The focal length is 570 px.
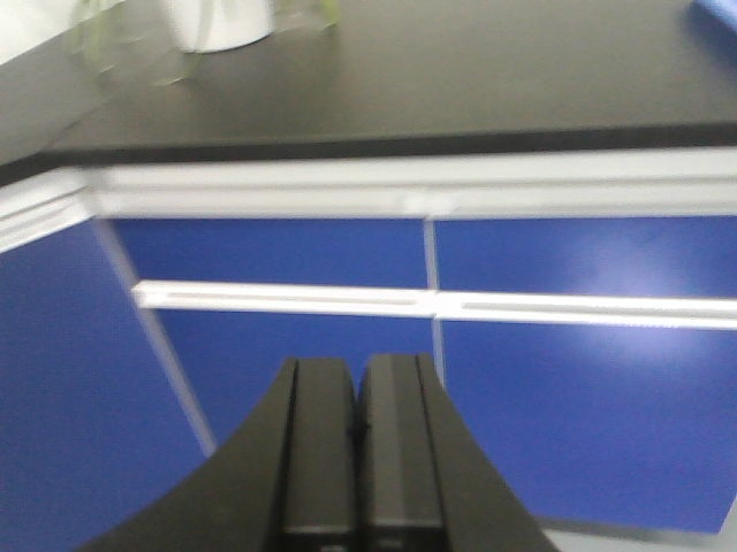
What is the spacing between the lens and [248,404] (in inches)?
34.44

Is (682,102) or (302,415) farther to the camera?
(682,102)

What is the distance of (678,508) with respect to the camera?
80.4 centimetres

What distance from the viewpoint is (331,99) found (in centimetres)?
60.0

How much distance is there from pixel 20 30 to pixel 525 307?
2.962ft

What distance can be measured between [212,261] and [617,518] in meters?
0.70

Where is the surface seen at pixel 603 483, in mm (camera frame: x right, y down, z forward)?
(347, 325, 804)

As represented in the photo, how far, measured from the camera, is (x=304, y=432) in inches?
3.77

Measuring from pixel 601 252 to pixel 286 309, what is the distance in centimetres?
37.3

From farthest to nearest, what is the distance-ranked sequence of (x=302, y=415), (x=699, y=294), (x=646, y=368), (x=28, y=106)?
(x=28, y=106), (x=646, y=368), (x=699, y=294), (x=302, y=415)

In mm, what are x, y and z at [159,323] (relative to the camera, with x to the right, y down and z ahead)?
(-273, 99, 791)

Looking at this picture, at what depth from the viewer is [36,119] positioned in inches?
26.89

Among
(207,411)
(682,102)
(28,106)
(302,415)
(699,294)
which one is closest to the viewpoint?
(302,415)

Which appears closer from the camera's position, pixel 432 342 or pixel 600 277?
pixel 600 277

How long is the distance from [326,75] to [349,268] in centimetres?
22.8

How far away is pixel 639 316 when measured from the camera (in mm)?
615

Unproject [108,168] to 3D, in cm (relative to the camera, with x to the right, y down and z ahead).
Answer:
(-27.6, -9.4, 63.8)

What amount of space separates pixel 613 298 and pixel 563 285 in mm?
53

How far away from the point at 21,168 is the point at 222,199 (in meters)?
0.21

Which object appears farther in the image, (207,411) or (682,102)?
(207,411)

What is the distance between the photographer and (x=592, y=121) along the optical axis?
1.572 ft

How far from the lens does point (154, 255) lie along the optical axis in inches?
28.24

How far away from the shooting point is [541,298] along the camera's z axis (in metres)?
0.63
